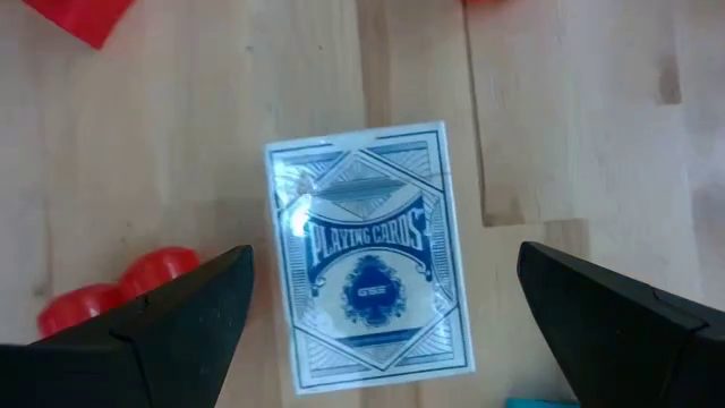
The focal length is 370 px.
1. Starting at the gripper's fingertips, how far do you go along each camera axis (x right, y forward, z up) to get to the blue playing-card pack? Answer in metres as x, y, z.
(-0.011, 0.022, 0.023)
